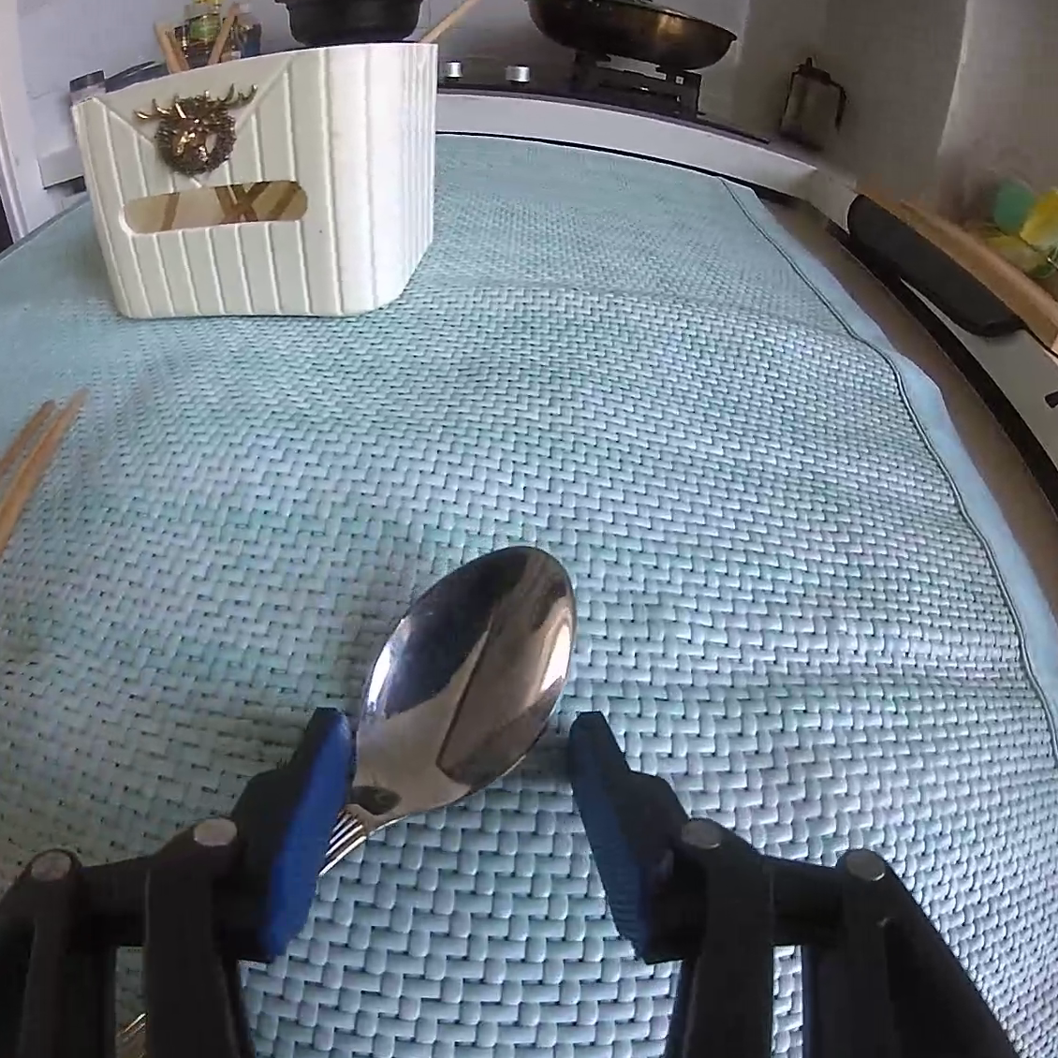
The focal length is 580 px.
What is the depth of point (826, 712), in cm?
13.0
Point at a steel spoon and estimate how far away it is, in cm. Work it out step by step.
Position in the image: (476, 661)
Edge pixels: (367, 680), (523, 755)
Size in the image = √((523 - 367)² + (755 - 680)²) = 173 px
Actual size ≈ 3.5 cm
Distance from the camera = focal length × actual size / size in the image = 580 × 3.5 / 173 = 11.7 cm
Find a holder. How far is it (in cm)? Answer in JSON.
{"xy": [271, 195], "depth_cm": 19.6}
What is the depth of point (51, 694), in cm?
12.3
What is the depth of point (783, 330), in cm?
24.4
